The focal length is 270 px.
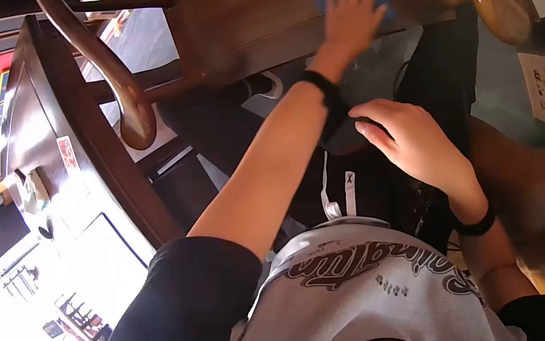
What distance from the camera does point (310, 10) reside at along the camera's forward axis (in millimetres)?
434

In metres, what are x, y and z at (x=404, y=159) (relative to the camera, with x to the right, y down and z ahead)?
(0.138, -0.010, 0.259)

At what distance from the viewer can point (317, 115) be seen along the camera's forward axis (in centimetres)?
31.7

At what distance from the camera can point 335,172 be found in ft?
1.338

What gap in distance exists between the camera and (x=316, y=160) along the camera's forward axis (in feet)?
1.479

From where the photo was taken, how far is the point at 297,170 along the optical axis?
29.3 centimetres

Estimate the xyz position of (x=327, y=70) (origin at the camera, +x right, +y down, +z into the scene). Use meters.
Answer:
(0.072, -0.132, 0.337)

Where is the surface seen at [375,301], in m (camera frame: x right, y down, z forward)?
(0.073, 0.094, 0.167)

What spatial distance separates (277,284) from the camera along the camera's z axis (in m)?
0.203

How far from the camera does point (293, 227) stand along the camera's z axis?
0.378 meters

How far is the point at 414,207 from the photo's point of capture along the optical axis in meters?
0.337

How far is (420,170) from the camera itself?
25.1 centimetres
